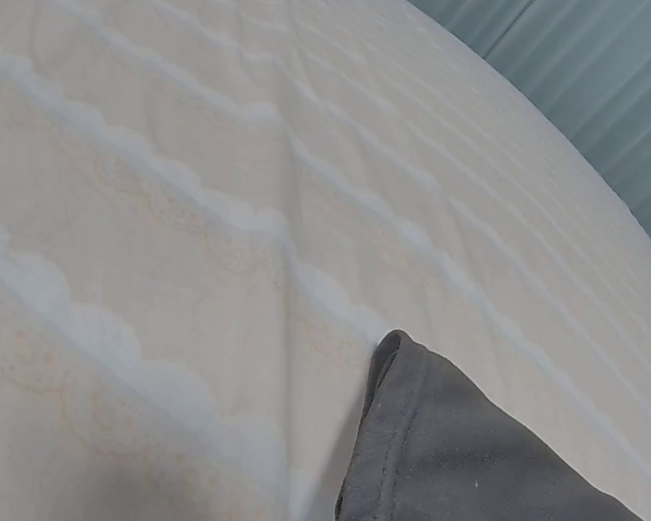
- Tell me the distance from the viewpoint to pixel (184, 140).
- 18.1 centimetres
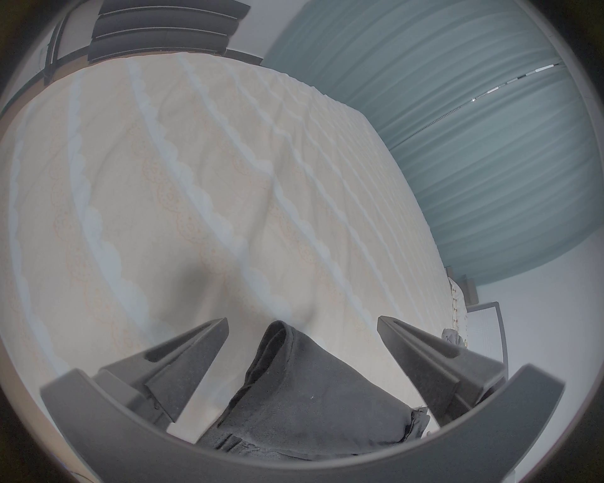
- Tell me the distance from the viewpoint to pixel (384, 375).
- 18.9 centimetres
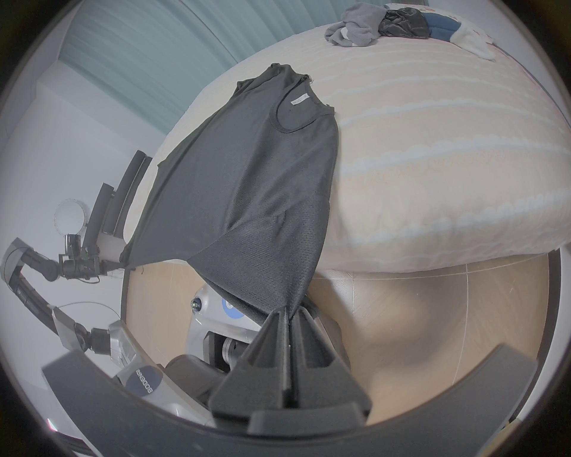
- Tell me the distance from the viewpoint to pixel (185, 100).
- 137.4 centimetres
